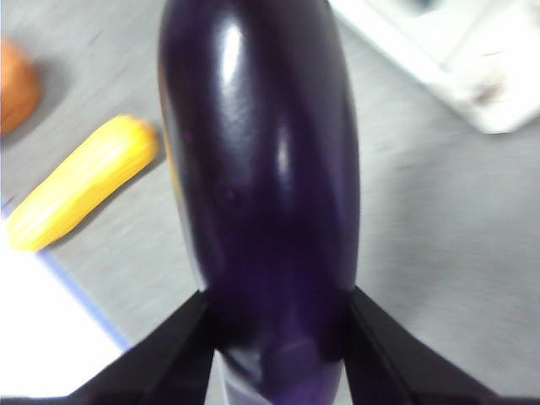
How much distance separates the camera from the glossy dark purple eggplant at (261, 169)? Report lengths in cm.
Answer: 7.1
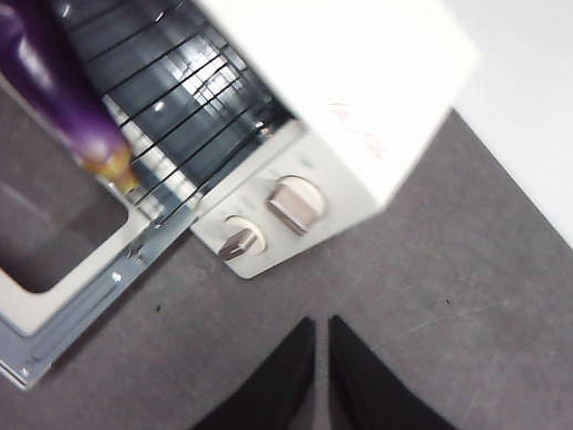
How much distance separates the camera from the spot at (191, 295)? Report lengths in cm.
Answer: 42.1
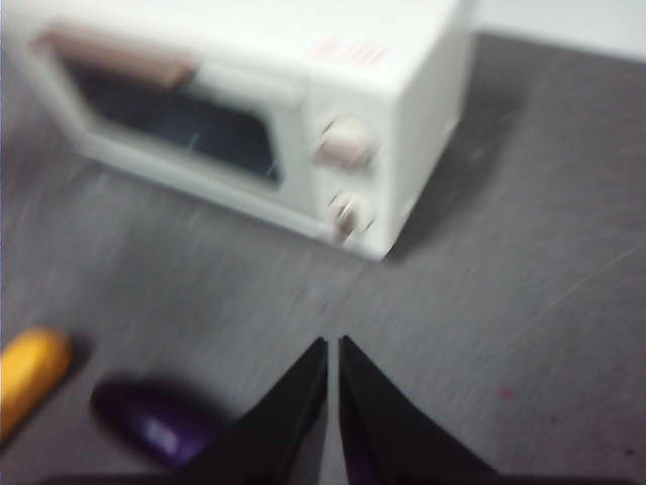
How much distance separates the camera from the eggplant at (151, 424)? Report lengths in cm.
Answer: 31.8
